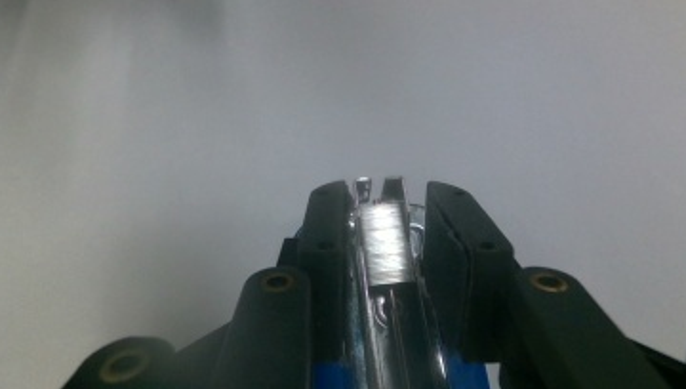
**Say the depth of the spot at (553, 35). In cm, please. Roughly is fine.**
22 cm.

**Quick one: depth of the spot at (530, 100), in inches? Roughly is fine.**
8 in.

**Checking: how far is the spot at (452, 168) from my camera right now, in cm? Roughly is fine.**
17 cm.

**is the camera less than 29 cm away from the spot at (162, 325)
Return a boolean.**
True

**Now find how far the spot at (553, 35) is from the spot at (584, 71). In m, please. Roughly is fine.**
0.03 m.

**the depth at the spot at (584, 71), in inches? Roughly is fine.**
8 in.

